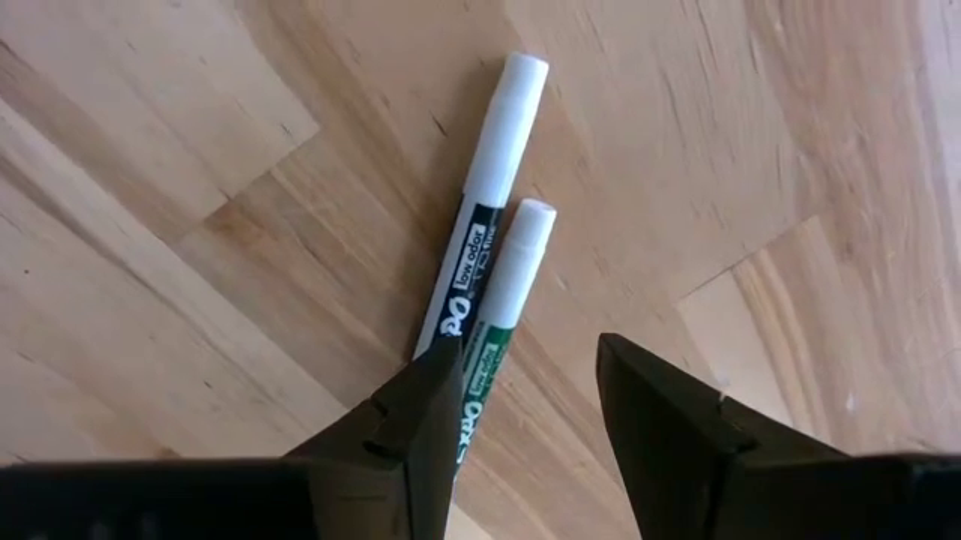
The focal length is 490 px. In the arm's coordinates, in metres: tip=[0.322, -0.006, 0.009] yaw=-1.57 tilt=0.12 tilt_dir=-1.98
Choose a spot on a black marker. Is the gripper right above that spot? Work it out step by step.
Black marker: at (484, 212)
Where the gripper would land: (524, 323)
Error right in the picture ≈ -0.010 m
Error up in the picture ≈ 0.029 m
Picture right, in the arm's axes = (cos(yaw), sin(yaw)) = (cos(-1.57), sin(-1.57)) = (0.001, -1.000)
Picture up, in the arm's axes = (-sin(yaw), cos(yaw)) = (1.000, 0.001)
Move = error right × picture right + error up × picture up = -0.010 × (0.001, -1.000) + 0.029 × (1.000, 0.001) = (0.029, 0.010) m
Target = tip + move = (0.322, -0.006) + (0.029, 0.010) = (0.351, 0.004) m
Distance to move = √(0.029² + 0.010²) = 0.031 m
Lined up (within 0.02 m)? 0.031 ≥ 0.02, so no
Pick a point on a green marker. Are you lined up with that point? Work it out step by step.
Green marker: at (503, 302)
Where the gripper would land: (524, 323)
Error right in the picture ≈ -0.006 m
Error up in the picture ≈ 0.007 m
Picture right, in the arm's axes = (cos(yaw), sin(yaw)) = (cos(-1.57), sin(-1.57)) = (0.001, -1.000)
Picture up, in the arm's axes = (-sin(yaw), cos(yaw)) = (1.000, 0.001)
Move = error right × picture right + error up × picture up = -0.006 × (0.001, -1.000) + 0.007 × (1.000, 0.001) = (0.007, 0.006) m
Target = tip + move = (0.322, -0.006) + (0.007, 0.006) = (0.329, 0.000) m
Distance to move = √(0.007² + 0.006²) = 0.009 m
Lined up (within 0.02 m)? 0.009 < 0.02, so yes
